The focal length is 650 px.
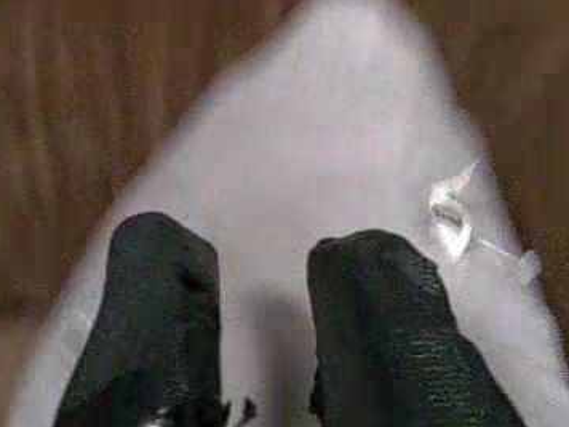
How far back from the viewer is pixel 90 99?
1.414ft

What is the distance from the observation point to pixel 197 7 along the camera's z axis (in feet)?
1.317

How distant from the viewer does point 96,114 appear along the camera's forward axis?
434mm

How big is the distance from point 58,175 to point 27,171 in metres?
0.024

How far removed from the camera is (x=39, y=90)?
0.433 meters

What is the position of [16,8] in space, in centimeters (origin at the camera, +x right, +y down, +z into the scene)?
(-18.2, -13.9, 42.0)

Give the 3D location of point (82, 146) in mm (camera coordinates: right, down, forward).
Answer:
(-143, -47, 444)

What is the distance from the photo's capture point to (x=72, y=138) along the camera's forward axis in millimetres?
443

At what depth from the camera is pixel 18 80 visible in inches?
17.04

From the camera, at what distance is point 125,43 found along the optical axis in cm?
41.6

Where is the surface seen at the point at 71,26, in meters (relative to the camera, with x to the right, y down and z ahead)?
(-0.143, -0.125, 0.418)

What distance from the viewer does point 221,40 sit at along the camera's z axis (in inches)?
15.97

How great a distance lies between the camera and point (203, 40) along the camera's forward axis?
0.407 meters
